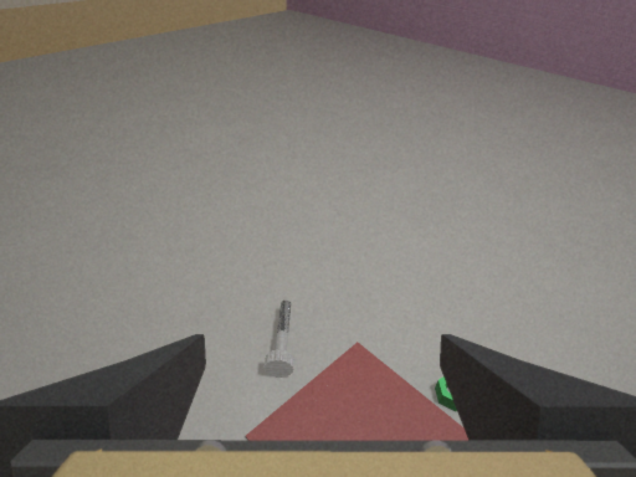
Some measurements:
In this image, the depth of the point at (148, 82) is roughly 26 inches.
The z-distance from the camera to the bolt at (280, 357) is 11 inches.
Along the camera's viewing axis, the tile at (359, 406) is 10 inches out.
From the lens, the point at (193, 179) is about 18 inches away.
